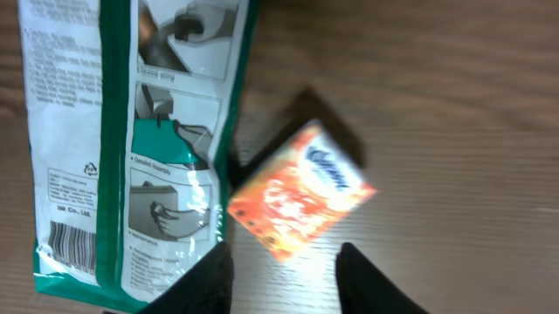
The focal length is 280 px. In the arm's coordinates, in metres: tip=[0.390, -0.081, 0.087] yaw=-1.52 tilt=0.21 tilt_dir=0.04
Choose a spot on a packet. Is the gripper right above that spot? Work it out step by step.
Packet: at (307, 187)
Where the gripper would land: (279, 190)
Offset right in the image ≈ 0.015 m
Offset up in the image ≈ 0.002 m
Image right, in the arm's axes = (cos(yaw), sin(yaw)) = (cos(-1.52), sin(-1.52)) = (0.051, -0.999)
Image up, in the arm's axes = (-sin(yaw), cos(yaw)) = (0.999, 0.051)
Move = offset right × image right + offset up × image up = 0.015 × (0.051, -0.999) + 0.002 × (0.999, 0.051) = (0.003, -0.015) m
Goal = tip + move = (0.390, -0.081) + (0.003, -0.015) = (0.393, -0.096) m
Length of the move = √(0.003² + (-0.015)²) = 0.015 m
Lined up (within 0.02 m)? 0.015 < 0.02, so yes
